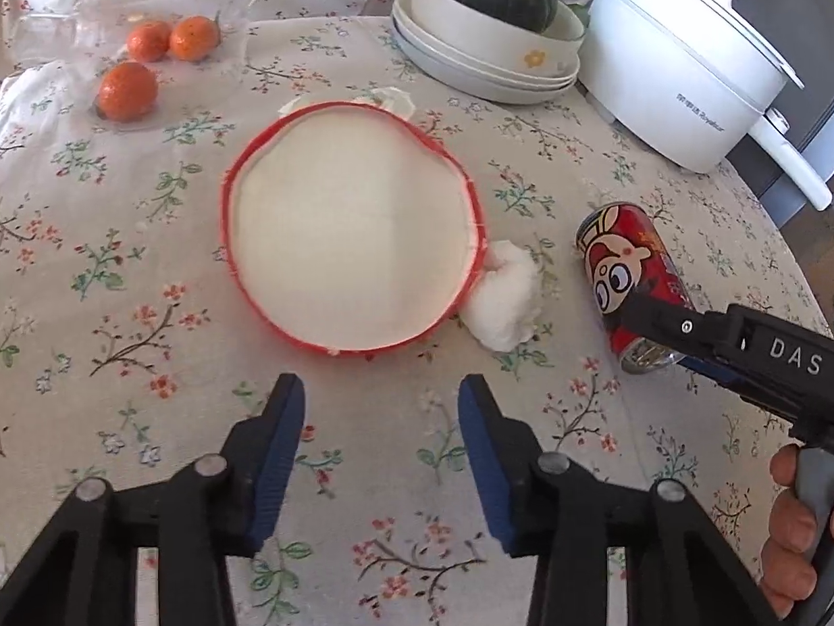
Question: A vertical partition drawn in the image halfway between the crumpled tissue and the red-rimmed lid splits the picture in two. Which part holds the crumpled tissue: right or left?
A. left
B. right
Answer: B. right

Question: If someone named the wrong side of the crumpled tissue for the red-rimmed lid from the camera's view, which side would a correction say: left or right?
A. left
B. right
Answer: A. left

